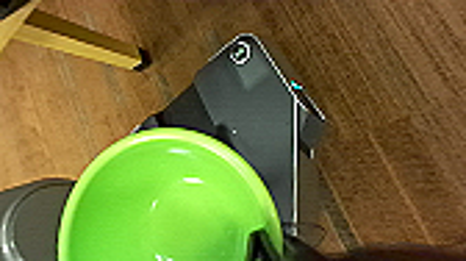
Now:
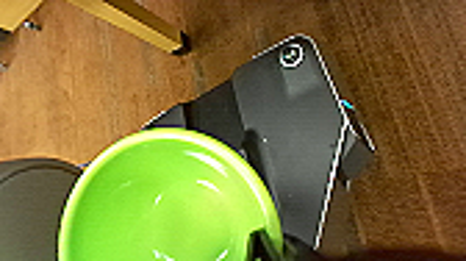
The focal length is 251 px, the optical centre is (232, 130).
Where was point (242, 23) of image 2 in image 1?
[194, 29]
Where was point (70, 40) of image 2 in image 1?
[27, 75]
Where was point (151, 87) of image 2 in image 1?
[120, 106]
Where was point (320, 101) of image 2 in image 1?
[272, 88]
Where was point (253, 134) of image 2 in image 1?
[223, 128]
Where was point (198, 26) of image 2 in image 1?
[153, 39]
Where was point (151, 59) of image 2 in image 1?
[114, 79]
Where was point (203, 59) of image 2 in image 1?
[165, 69]
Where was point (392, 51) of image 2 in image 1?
[326, 32]
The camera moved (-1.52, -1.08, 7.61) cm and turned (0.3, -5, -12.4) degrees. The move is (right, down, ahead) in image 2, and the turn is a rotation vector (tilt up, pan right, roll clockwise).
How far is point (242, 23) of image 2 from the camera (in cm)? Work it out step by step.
Same point in image 1: (194, 29)
Lens distortion: small
With the camera's turn undone = (194, 29) rotated by (-0.3, 5, 12.4) degrees = (238, 28)
Shift in y = 28 - 23 = 5 px, too small to triangulate
Depth: about 98.0 cm
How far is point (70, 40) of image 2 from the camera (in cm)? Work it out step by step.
Same point in image 1: (27, 75)
Lens distortion: small
With the camera's turn undone = (27, 75) rotated by (-0.3, 5, 12.4) degrees = (76, 42)
Shift in x = 76 - 70 = 6 px, too small to triangulate
Depth: about 169.7 cm
